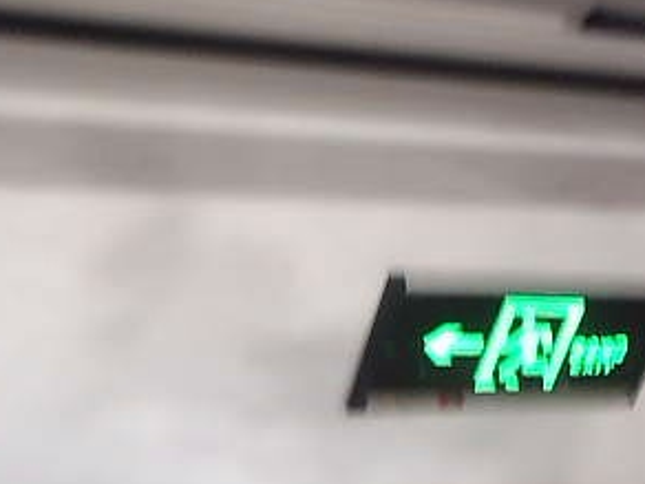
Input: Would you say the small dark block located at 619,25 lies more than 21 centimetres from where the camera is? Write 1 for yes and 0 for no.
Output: 1
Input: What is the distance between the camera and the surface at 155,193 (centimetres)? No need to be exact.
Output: 82
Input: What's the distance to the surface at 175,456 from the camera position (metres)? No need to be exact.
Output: 0.97
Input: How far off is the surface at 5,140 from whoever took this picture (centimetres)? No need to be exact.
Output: 74
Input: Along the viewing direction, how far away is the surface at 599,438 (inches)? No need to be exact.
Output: 49
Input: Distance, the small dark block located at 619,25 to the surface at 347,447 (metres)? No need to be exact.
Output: 0.66
